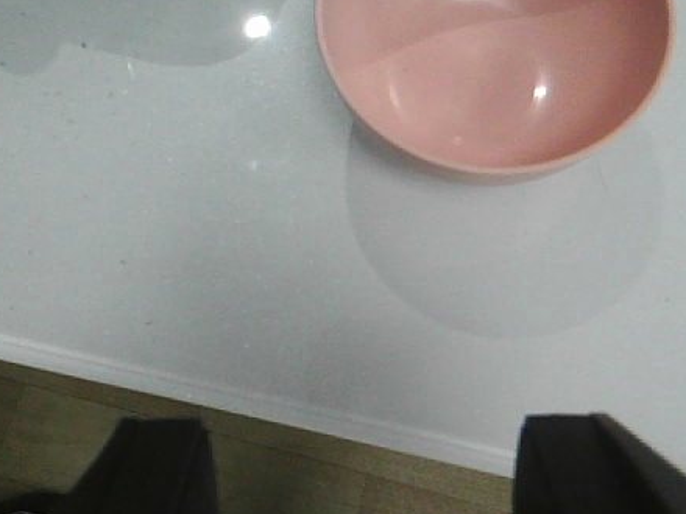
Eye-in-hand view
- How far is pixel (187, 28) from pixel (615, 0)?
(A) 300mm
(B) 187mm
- (B)
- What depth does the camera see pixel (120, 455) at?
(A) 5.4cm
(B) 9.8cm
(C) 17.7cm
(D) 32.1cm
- (B)
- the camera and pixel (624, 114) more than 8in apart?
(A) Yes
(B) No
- (A)
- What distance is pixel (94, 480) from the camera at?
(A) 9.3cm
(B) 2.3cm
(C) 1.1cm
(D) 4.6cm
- (A)
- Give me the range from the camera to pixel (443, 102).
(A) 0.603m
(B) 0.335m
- (B)
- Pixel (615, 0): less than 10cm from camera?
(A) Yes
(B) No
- (B)
